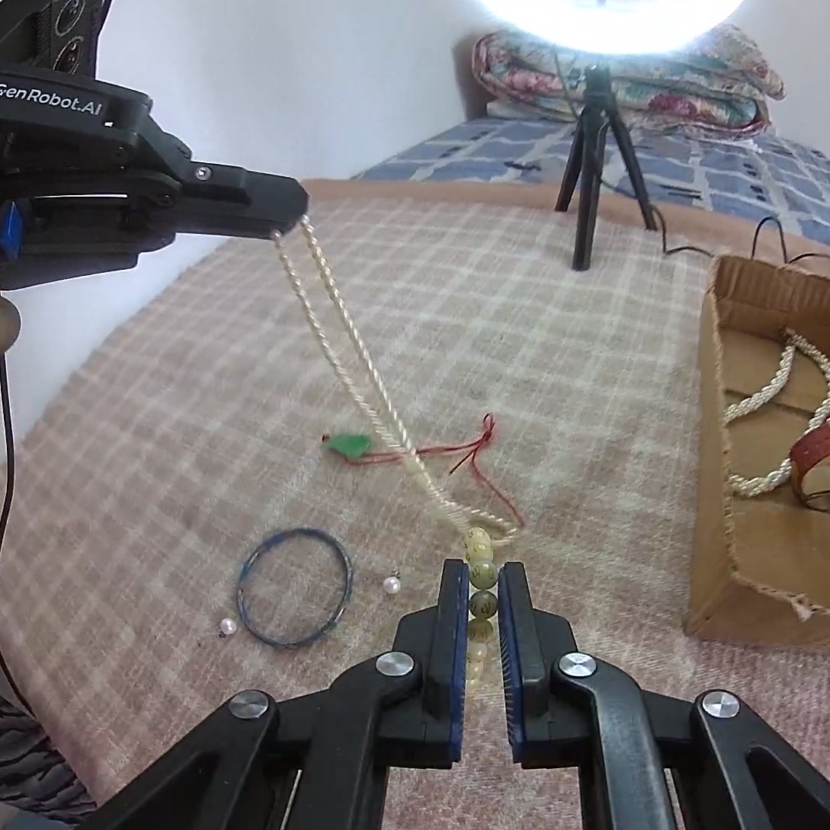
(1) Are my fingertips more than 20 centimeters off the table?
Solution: Nope
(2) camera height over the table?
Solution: Around 21.4 centimeters
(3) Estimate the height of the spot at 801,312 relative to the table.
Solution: Around 3.4 centimeters
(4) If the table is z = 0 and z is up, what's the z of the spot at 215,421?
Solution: Around 0.0 centimeters
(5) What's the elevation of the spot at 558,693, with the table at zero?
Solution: Around 13.1 centimeters
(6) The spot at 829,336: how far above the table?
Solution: Around 2.2 centimeters
